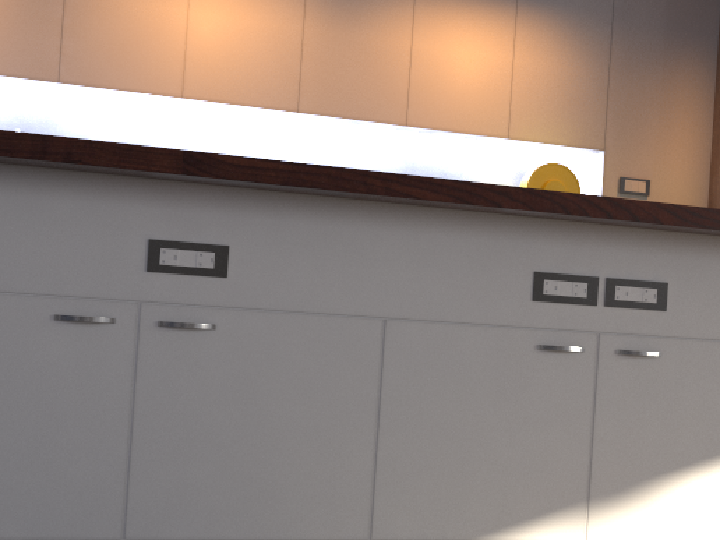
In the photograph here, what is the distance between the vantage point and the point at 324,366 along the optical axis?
8.75ft

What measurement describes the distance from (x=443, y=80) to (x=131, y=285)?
10.6 feet

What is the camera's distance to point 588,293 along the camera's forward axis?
2.82 m

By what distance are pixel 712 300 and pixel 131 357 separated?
4.44 feet

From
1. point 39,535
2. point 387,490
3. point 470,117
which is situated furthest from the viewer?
point 470,117

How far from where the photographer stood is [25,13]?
16.8 ft

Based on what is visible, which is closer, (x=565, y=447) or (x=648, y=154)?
(x=565, y=447)

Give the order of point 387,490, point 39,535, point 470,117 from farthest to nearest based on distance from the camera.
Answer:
point 470,117 → point 387,490 → point 39,535

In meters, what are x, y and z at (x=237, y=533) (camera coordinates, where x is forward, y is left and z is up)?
(2.61, 0.25, -0.55)

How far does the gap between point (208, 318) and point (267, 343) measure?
13 centimetres

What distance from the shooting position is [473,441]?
2.75 meters

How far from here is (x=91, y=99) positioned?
541 cm

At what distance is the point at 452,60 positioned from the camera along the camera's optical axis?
5.57 metres

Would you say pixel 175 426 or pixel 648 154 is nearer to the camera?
pixel 175 426

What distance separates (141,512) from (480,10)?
11.9 feet

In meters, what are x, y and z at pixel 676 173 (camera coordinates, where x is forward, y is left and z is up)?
(5.84, -1.52, 0.47)

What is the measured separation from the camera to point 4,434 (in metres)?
2.50

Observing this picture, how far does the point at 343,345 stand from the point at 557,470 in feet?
1.91

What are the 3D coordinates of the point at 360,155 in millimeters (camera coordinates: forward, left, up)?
(5699, -7, 521)

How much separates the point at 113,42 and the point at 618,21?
230 cm

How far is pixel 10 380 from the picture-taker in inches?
98.8

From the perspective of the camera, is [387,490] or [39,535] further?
[387,490]

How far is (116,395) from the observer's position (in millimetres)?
2558
